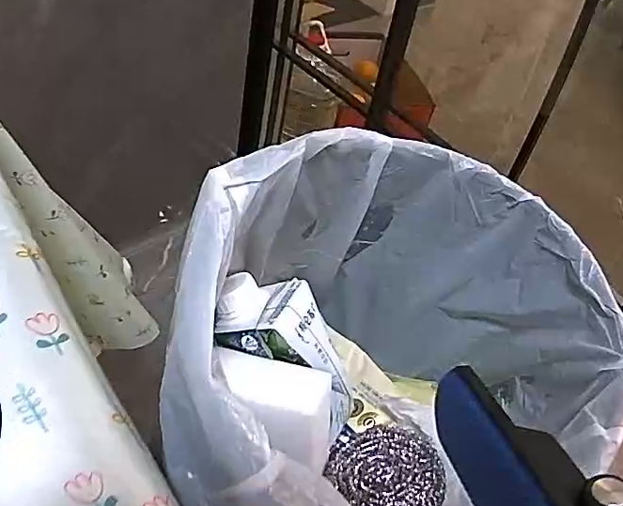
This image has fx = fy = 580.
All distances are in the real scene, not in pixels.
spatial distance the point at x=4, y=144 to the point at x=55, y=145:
45.0 centimeters
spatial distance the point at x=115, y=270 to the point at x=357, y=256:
28.6 centimeters
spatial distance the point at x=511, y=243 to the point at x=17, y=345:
29.8 centimeters
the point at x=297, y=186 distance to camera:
34.1 centimeters
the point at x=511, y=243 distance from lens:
36.7 centimeters
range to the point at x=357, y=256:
42.7 centimeters
